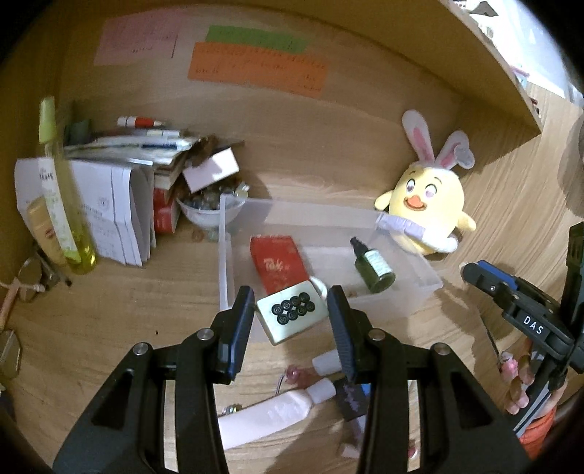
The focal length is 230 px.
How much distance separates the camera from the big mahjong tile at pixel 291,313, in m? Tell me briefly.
Approximately 0.117 m.
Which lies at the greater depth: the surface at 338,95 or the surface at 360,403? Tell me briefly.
My answer is the surface at 338,95.
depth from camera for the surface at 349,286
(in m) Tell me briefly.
Maybe 0.304 m.
